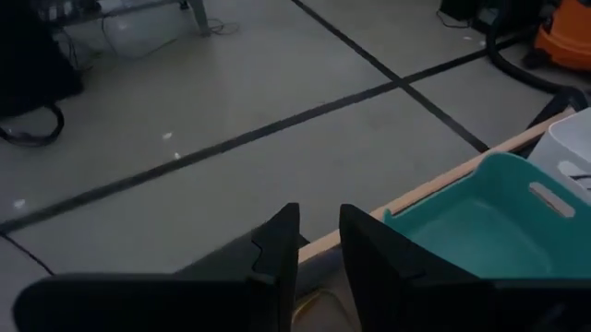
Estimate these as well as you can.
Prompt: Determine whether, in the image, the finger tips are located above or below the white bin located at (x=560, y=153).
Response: below

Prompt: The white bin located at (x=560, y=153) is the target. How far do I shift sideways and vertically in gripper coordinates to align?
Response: right by 30.2 centimeters and down by 4.7 centimeters

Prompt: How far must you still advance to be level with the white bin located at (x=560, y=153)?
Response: 24.1 centimeters

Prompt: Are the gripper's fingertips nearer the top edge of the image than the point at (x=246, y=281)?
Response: yes

